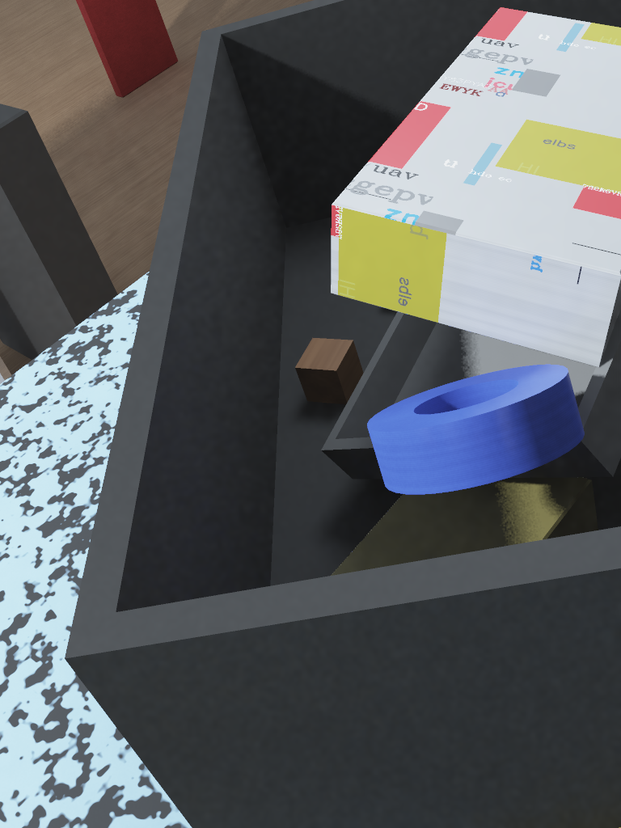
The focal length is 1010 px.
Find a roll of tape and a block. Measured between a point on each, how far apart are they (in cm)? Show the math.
Roll of tape: at (477, 430), depth: about 27.3 cm
Block: at (329, 370), depth: about 44.8 cm
Offset across the image: about 4.3 cm
Depth offset = 44.8 - 27.3 = 17.5 cm
Straight-line distance = sqrt(offset across the image^2 + depth offset^2) = sqrt(4.3^2 + 17.5^2) = 18.0 cm
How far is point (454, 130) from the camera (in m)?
0.356
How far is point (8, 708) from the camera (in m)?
0.392
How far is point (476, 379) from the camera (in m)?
0.323
